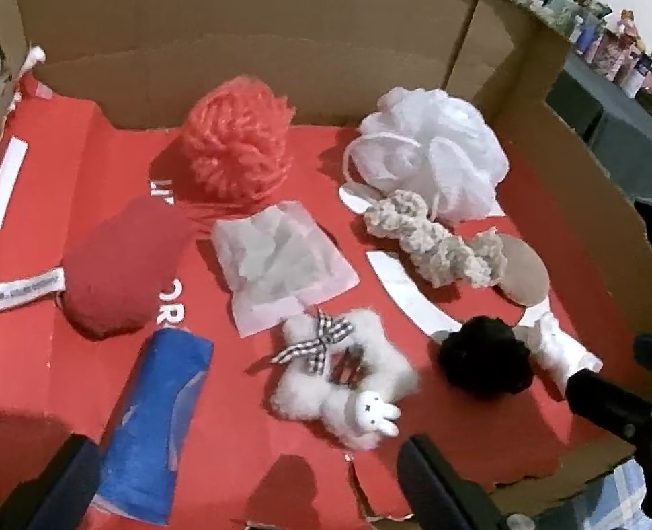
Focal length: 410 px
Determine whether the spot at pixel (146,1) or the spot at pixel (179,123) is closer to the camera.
spot at pixel (146,1)

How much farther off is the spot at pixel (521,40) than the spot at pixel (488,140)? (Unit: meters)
0.035

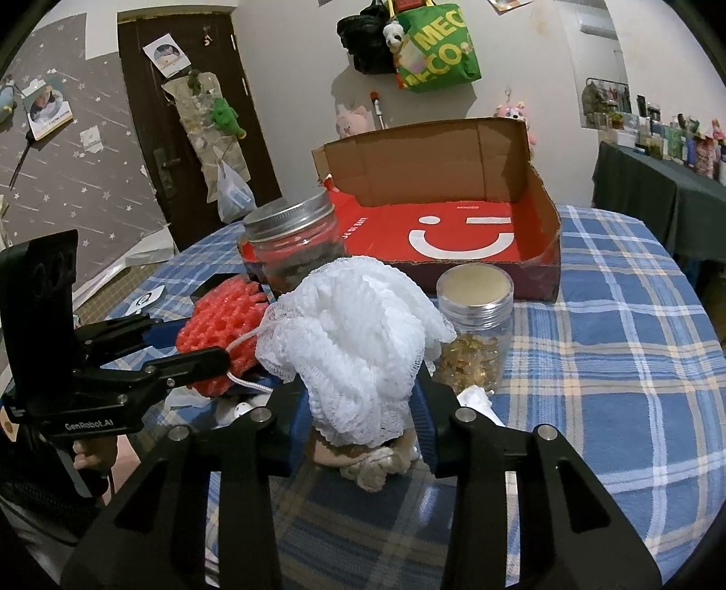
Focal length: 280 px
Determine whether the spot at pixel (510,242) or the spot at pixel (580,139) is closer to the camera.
spot at pixel (510,242)

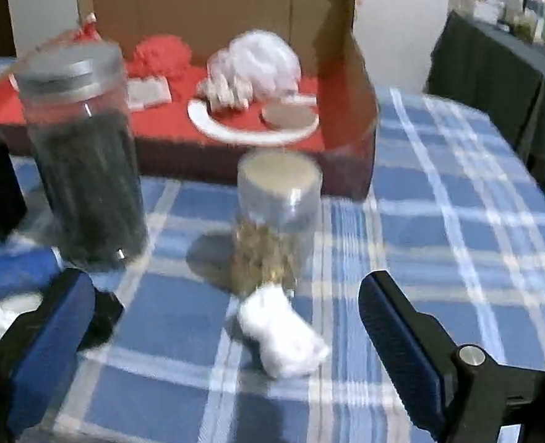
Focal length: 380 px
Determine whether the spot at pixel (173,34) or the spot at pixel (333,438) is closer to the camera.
spot at pixel (333,438)

